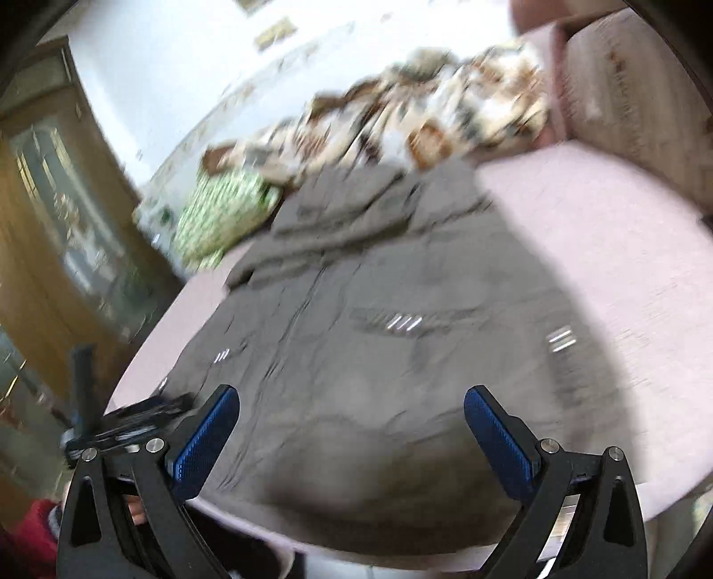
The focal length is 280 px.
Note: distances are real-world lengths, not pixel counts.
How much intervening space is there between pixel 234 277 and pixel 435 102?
1.999ft

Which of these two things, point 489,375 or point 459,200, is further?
point 459,200

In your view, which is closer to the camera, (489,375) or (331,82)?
(489,375)

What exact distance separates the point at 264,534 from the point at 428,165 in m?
0.699

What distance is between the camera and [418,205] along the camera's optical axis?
357mm

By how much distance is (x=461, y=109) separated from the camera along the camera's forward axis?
469 mm

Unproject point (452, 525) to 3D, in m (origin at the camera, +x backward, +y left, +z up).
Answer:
(-0.097, -0.050, -0.109)

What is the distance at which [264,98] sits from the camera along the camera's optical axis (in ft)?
2.549

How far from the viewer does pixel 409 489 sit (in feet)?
0.399

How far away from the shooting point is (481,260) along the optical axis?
0.226m

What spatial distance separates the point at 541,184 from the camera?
0.344 metres

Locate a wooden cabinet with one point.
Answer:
(53, 231)

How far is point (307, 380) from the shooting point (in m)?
0.219

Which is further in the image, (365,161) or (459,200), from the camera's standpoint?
(365,161)

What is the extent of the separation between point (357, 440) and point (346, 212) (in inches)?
12.65

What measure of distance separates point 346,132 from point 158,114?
1.058 metres

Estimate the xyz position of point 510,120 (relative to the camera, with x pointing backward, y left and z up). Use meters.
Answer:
(-0.429, -0.355, 0.418)

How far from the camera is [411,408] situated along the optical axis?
0.524 ft
